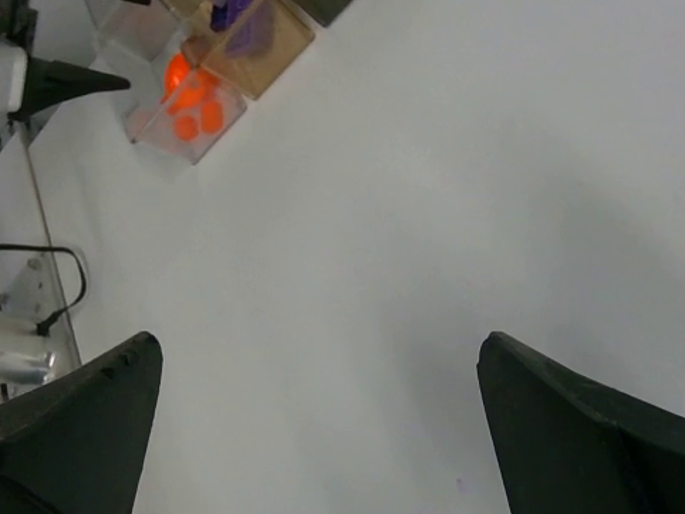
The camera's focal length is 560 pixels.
Of the surface at x=581, y=159 and the surface at x=216, y=455, the camera is closer to the surface at x=581, y=159.
Measured from the camera, the surface at x=664, y=450 is 7.1 centimetres away.
The distance between the camera and the surface at x=584, y=172 comes out to 30.4 centimetres.
The distance of the surface at x=584, y=172 from the surface at x=252, y=293 is about 23.7 centimetres.
The distance between the lens and the surface at x=43, y=242 is 58.9 centimetres.
Going straight from the surface at x=43, y=242 to the surface at x=581, y=159 covers 53.5 centimetres.
